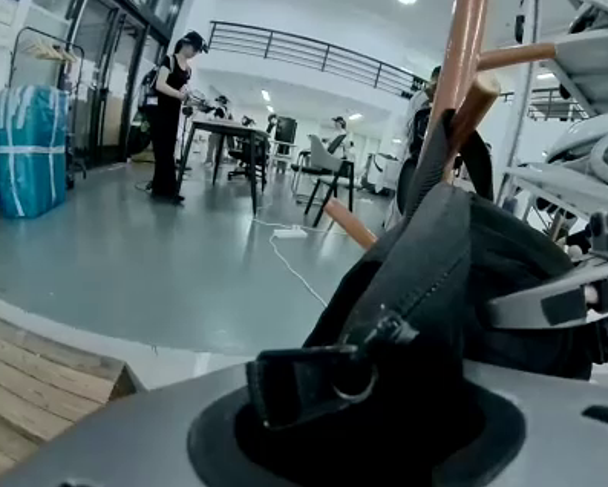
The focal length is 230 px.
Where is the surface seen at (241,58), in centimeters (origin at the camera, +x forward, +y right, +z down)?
(460.3, -164.5, -429.0)

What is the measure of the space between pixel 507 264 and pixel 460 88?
151mm

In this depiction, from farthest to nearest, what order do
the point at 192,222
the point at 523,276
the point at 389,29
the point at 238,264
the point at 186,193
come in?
the point at 389,29, the point at 186,193, the point at 192,222, the point at 238,264, the point at 523,276

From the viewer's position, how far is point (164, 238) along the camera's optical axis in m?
1.38

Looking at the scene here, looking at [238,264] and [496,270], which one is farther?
[238,264]

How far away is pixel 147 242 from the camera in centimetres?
128.5

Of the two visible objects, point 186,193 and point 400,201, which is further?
point 186,193

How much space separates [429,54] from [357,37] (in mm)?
1932

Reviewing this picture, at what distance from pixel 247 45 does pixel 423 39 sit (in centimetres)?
437.5

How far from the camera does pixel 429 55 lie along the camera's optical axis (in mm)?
4333

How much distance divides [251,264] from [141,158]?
377.6 cm

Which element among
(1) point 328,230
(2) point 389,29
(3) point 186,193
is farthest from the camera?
(2) point 389,29

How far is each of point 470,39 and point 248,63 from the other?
20.521ft

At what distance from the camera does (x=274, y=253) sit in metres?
1.41

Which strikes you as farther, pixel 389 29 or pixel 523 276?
pixel 389 29

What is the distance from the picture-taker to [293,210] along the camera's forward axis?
2379 millimetres

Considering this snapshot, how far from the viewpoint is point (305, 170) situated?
2.59 m

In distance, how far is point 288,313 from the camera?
0.92 meters

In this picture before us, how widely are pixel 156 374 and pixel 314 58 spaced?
6.32 m

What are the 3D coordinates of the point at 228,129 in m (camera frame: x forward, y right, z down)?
(1.812, -0.648, -0.937)

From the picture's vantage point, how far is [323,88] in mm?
4903

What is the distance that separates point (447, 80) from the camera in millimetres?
148

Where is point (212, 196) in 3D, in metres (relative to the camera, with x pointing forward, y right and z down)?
(2.414, -0.981, -0.486)
